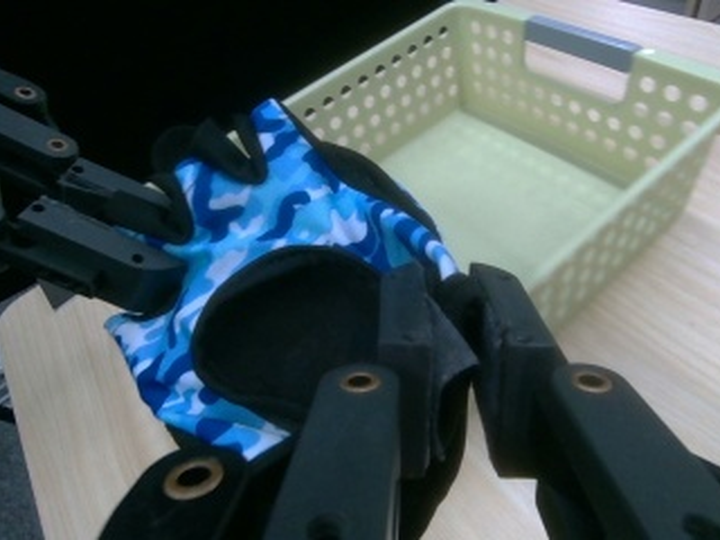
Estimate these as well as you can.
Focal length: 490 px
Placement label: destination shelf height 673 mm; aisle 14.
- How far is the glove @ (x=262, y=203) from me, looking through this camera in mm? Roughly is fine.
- 134 mm
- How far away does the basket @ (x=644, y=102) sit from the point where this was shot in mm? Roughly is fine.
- 270 mm
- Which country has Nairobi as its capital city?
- Kenya
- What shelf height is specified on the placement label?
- 673 mm
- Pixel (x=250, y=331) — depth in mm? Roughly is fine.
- 99 mm
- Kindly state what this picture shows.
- The picture shows black gripper fingers around a blue camouflage-patterned glove, with a pale green basket behind it.
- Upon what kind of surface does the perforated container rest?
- The perforated container rests on a light surface with a wood-grain appearance.
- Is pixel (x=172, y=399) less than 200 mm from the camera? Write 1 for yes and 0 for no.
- 1
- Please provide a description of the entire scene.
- A glove with a blue camouflage pattern and black sections is positioned among black mechanical gripper fingers in the foreground. Behind it, an empty pale green basket with round perforations and a grey handle section stands on a light wood-grain surface. The upper left background is very dark.
